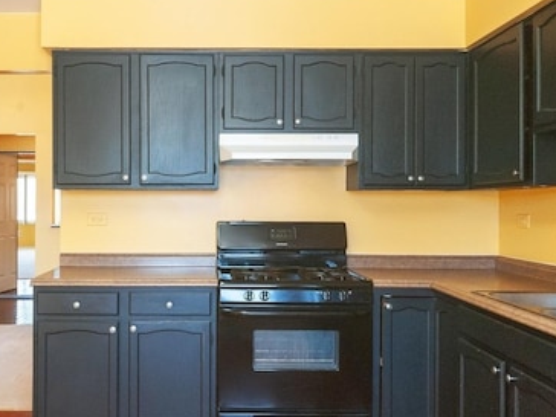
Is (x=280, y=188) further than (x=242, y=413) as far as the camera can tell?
Yes

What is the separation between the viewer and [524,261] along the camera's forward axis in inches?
121

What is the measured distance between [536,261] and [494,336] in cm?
96

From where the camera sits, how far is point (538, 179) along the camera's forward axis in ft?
8.23

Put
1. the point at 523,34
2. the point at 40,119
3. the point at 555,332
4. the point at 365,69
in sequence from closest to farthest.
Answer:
1. the point at 555,332
2. the point at 523,34
3. the point at 365,69
4. the point at 40,119

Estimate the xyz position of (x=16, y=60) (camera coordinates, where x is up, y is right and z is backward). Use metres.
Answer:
(0.92, -1.62, -2.97)

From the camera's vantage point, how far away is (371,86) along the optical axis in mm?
3014

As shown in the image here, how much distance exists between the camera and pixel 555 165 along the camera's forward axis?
252cm

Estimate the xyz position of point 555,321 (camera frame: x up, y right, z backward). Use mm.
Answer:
(-370, 889, -1845)

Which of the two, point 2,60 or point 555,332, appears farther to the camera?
point 2,60

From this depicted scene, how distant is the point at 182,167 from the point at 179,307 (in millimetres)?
791

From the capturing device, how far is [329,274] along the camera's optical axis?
2.87 m

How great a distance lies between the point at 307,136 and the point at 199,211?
80cm

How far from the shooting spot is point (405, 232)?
3.34 metres

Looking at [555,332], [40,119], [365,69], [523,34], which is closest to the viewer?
[555,332]

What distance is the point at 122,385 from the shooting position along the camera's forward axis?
99.2 inches

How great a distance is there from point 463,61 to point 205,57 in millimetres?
1452

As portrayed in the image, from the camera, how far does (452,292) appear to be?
255 centimetres

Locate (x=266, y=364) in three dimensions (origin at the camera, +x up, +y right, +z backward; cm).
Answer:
(-78, -7, -260)

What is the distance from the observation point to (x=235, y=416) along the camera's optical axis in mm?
2562

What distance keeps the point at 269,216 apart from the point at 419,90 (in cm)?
111

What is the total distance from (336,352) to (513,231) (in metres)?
1.33

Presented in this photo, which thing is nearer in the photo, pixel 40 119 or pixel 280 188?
pixel 280 188
